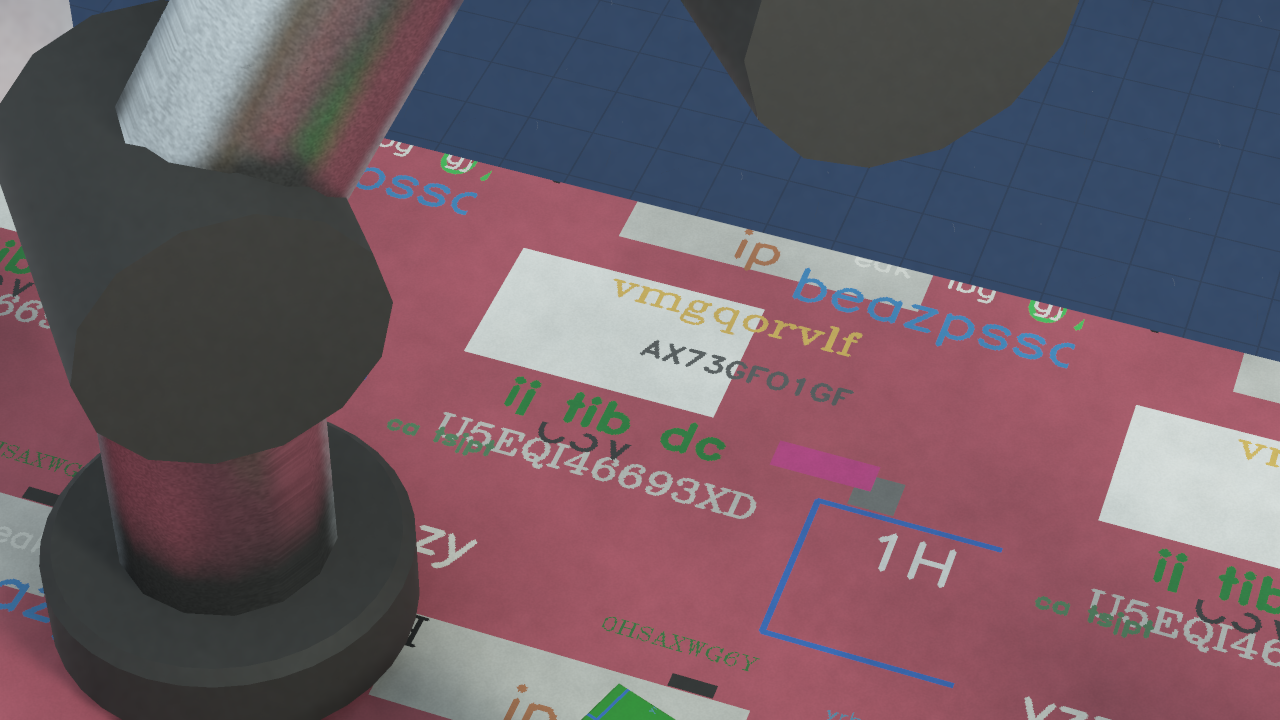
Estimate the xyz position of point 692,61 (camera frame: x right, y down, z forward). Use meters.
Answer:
(0.039, -0.224, 2.110)

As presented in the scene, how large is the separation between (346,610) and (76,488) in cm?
10.4

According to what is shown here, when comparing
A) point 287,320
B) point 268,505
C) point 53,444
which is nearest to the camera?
point 287,320

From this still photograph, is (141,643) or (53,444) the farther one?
(53,444)

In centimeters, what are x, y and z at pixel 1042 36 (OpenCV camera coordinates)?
(10.0, -8.0, 69.9)

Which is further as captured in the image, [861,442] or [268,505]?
[861,442]

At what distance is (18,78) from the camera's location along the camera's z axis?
0.809 m

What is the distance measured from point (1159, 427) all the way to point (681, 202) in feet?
3.385

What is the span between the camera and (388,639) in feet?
2.919

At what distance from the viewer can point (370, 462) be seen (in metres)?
0.920

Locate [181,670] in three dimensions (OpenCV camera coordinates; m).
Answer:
(-0.140, 0.095, 0.858)

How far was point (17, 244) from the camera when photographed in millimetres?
1044

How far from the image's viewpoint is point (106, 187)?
762mm

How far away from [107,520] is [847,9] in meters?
0.347

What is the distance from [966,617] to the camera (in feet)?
3.027

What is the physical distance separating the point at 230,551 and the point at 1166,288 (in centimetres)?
119.7

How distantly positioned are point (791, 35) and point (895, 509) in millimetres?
320

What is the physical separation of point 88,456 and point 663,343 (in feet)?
0.677

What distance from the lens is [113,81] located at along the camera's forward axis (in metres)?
0.785

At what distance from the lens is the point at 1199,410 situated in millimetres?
992

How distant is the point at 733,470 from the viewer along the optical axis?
968mm

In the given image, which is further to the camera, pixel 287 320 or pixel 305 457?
pixel 305 457

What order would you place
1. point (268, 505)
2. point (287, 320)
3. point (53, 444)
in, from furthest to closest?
point (53, 444) → point (268, 505) → point (287, 320)
